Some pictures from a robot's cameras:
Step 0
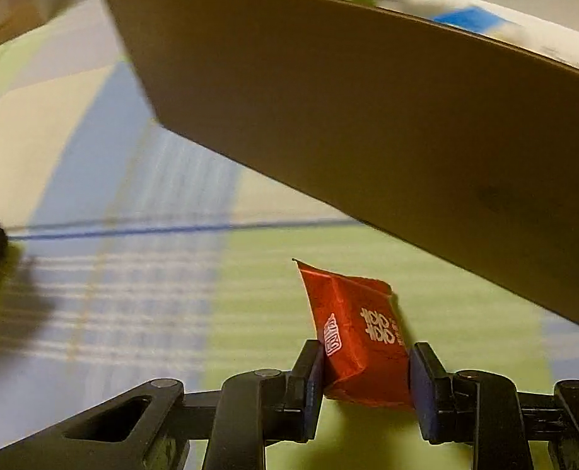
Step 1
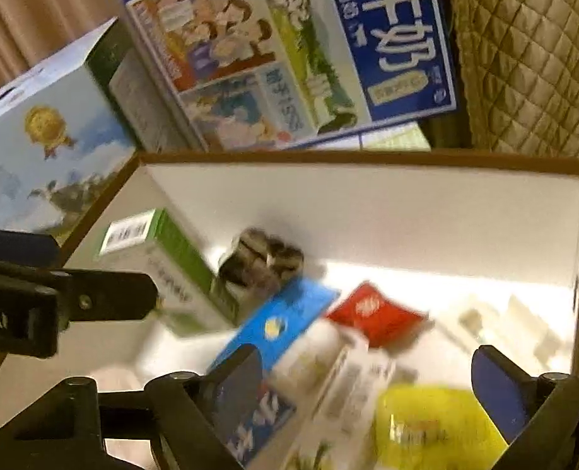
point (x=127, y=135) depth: 423 millimeters
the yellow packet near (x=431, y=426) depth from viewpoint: 240 millimeters
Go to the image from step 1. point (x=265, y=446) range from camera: 265 millimeters
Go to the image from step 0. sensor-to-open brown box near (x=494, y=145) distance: 136 millimeters
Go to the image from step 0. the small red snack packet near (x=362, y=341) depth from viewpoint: 134 millimeters
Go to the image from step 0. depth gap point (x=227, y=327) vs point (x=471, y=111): 80 millimeters
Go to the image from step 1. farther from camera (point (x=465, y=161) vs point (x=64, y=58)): point (x=64, y=58)
